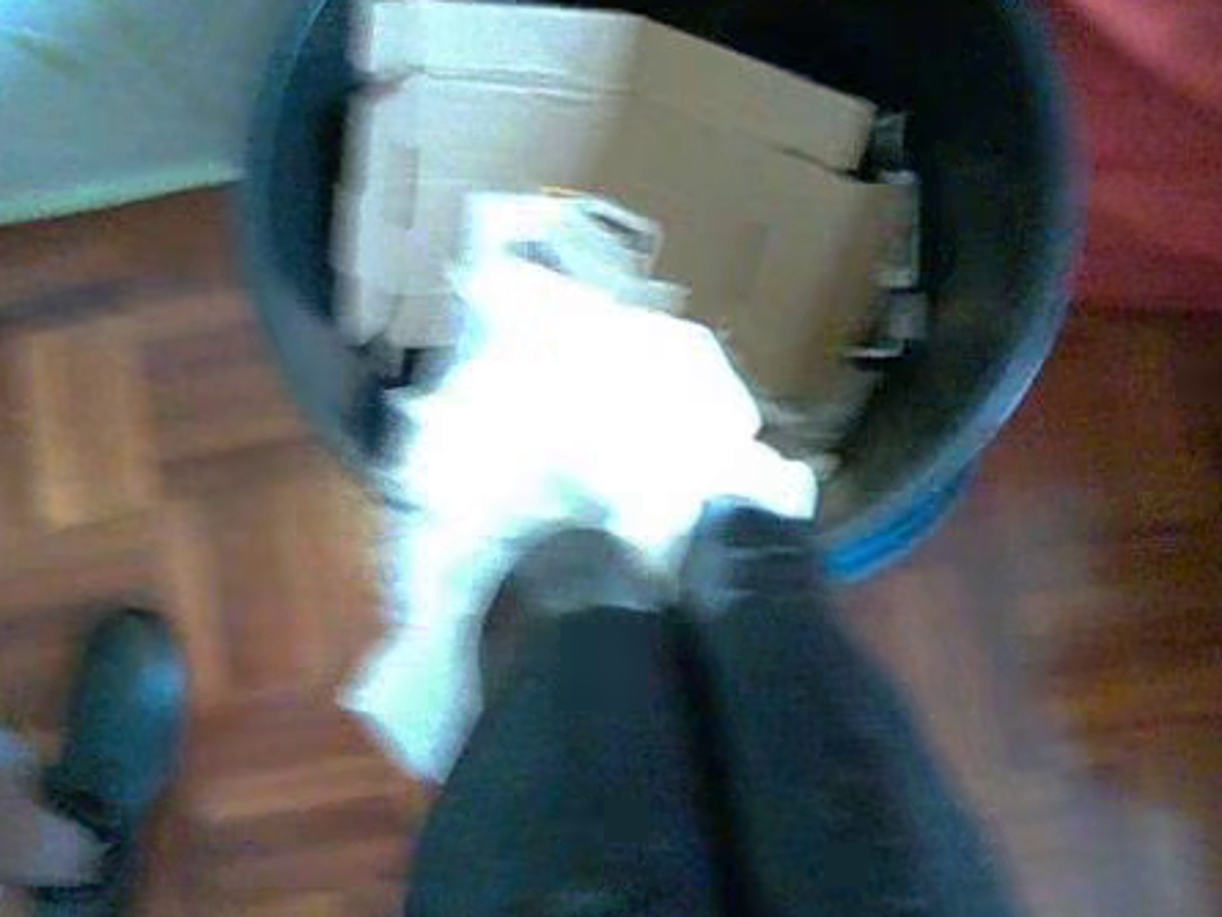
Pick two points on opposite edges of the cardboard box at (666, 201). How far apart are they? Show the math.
Physical size ≈ 22.0 cm
Opposite edges: (348, 158), (881, 231)
Size in the image = sqrt((881 - 348)^2 + (231 - 158)^2) = 538 px
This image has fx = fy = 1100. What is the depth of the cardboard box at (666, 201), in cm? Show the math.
Distance = focal length * physical size / size in the image = 1100 * 22.0 / 538 = 45.0 cm
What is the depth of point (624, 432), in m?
0.101
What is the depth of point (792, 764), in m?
0.061
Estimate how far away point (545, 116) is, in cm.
46.1
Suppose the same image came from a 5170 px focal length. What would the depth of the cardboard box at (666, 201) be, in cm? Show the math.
Distance = focal length * physical size / size in the image = 5170 * 22.0 / 538 = 211.4 cm
